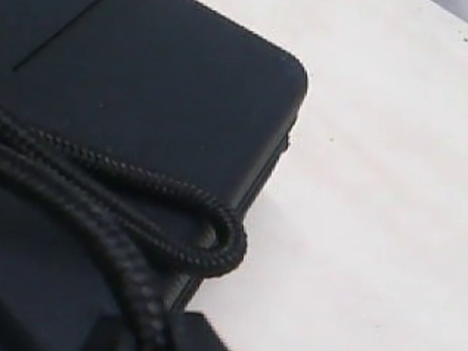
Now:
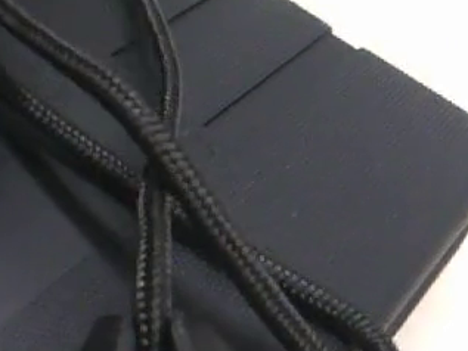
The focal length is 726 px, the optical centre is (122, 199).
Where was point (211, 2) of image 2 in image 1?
out of view
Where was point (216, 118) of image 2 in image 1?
[25, 61]
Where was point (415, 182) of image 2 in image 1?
[223, 108]
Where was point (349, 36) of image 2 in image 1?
out of view
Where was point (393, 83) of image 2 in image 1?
[199, 17]
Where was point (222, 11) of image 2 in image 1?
out of view
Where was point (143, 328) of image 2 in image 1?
on the gripper
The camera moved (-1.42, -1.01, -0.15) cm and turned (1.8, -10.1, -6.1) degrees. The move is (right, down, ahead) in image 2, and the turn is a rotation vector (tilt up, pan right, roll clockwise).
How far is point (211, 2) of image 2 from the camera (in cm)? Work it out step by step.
In image 1: out of view, so can't triangulate
Depth by eye ~ 24.5 cm
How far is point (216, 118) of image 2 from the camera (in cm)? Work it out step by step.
In image 1: (25, 61)
Lens distortion: small
With the camera's turn undone = (25, 61) rotated by (-1.8, 10.1, 6.1) degrees = (167, 83)
Parallax in x = 167 - 216 = -49 px
Pixels from centre = 167 - 122 = 45 px
Depth = (focal length * move right - pixels from centre * move ahead) / parallax = (726 * (-1.42) - 45 * (-0.15)) / (-49) = (-1030.92 - (-6.75)) / (-49) = -1024.17 / (-49) = 20.9 cm
